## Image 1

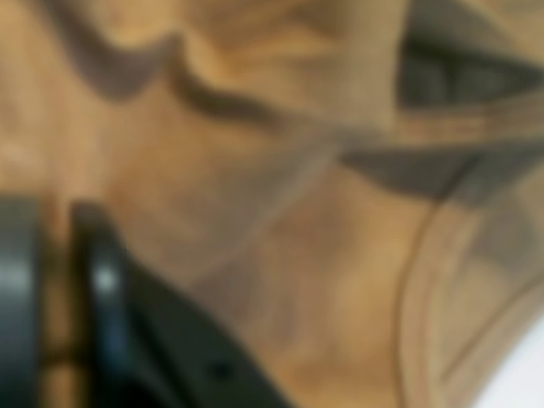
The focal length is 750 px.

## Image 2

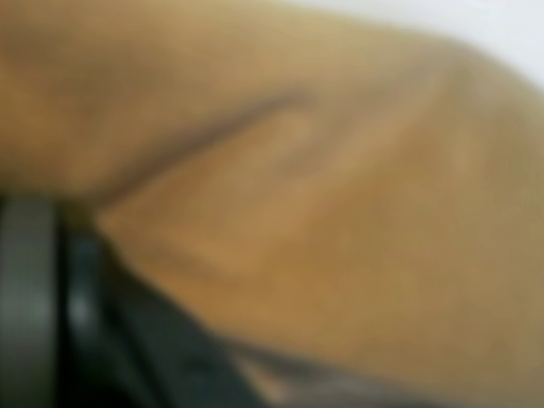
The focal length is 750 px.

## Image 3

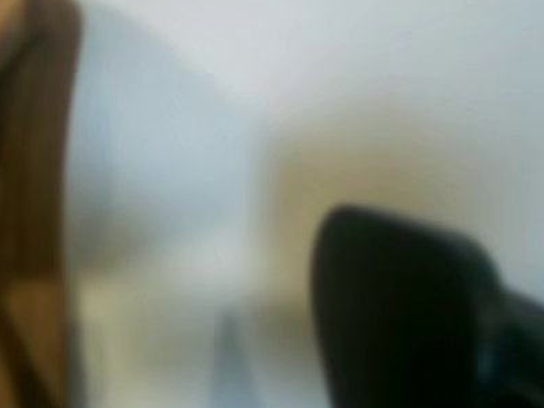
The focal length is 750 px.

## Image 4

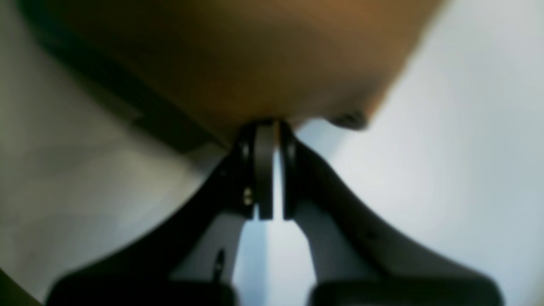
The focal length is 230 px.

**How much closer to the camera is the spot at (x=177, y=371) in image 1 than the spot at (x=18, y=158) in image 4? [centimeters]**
2.7

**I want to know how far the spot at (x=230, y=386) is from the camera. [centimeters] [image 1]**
7.9

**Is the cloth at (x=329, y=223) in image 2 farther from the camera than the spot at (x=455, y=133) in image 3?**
no

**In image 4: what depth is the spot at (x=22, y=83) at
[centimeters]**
10.3

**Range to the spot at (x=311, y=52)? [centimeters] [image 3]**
16.1

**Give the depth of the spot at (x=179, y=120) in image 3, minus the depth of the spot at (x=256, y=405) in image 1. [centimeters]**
8.0

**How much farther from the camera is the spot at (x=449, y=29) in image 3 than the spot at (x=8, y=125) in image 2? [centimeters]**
5.7

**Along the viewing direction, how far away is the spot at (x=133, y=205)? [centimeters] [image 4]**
12.8

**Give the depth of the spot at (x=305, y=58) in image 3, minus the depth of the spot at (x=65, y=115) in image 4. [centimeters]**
5.0

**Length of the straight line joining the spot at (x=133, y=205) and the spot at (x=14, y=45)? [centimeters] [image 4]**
8.9

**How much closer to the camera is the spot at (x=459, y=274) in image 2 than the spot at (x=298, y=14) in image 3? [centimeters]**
3.2

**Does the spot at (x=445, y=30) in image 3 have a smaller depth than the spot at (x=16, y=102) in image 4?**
no

